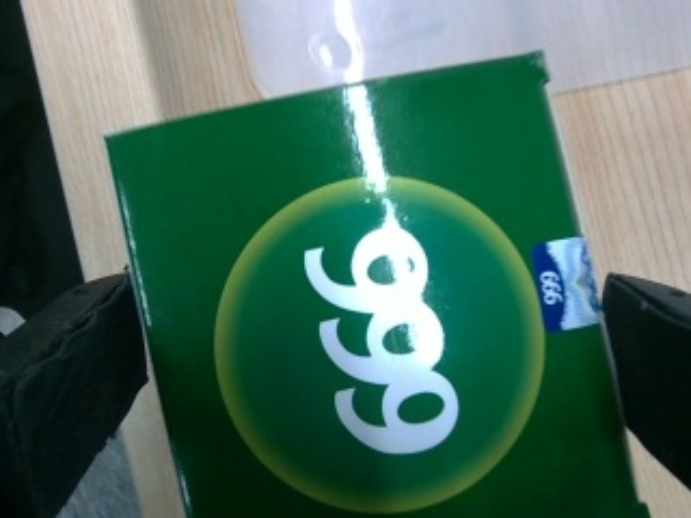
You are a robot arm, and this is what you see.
Now determine: the spot at pixel (x=521, y=268) or the spot at pixel (x=87, y=48), which is farther from the camera?

spot at pixel (x=87, y=48)

Who's farther from the camera here, the spot at pixel (x=473, y=48) or the spot at pixel (x=588, y=437)?

spot at pixel (x=473, y=48)

How far does the camera sit from the spot at pixel (x=605, y=229), in m?

0.166

More than 0.5 m between the camera and the spot at pixel (x=20, y=199)? (Y/N)

N.

How far is the spot at pixel (x=575, y=331) from where the picture was taken, in m?

0.081

How far does the spot at pixel (x=20, y=199) sit from the spot at pixel (x=605, y=229), in m?

0.256

